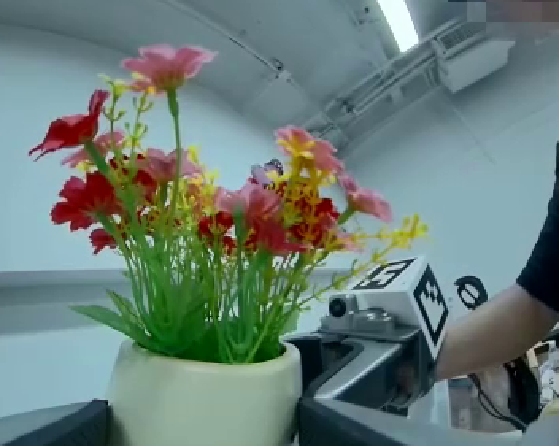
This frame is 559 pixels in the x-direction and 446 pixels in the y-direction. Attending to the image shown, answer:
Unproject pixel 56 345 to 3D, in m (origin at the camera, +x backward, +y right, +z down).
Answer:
(-0.464, -0.676, 0.349)

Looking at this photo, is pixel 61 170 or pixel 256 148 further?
pixel 256 148

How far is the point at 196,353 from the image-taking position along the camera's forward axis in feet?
0.244

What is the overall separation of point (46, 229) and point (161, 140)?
761mm

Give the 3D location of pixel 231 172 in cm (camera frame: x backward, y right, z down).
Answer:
(-147.2, -28.2, -31.4)

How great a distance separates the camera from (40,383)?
0.365 meters

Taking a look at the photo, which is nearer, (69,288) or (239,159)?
(69,288)

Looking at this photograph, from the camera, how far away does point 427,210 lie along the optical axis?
2.763 m

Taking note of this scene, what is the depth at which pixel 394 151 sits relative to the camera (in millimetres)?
3069

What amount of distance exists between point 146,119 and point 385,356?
4.574 ft

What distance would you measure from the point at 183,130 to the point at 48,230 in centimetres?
98.2

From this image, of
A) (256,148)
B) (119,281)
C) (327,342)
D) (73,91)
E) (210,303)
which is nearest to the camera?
(210,303)

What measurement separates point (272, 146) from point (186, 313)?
2.301 meters

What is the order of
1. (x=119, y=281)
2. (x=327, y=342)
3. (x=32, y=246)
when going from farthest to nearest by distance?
(x=119, y=281)
(x=32, y=246)
(x=327, y=342)

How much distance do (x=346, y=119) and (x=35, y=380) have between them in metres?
3.358

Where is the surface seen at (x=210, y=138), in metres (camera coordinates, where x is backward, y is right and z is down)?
(-1.503, -0.411, -0.547)

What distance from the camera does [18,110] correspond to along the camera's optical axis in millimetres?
594

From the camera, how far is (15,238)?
1.386 ft

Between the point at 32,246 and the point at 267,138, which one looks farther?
the point at 267,138

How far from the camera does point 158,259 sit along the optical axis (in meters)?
0.075

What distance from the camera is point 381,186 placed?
3.115 m

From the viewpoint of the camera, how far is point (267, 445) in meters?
0.060
